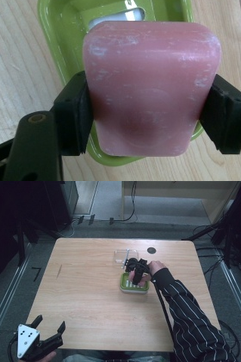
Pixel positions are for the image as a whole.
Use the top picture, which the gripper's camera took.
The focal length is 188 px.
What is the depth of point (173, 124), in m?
0.08
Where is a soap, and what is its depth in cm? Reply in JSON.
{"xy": [151, 86], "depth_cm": 6.8}
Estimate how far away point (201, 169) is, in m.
0.19
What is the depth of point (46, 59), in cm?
14.4
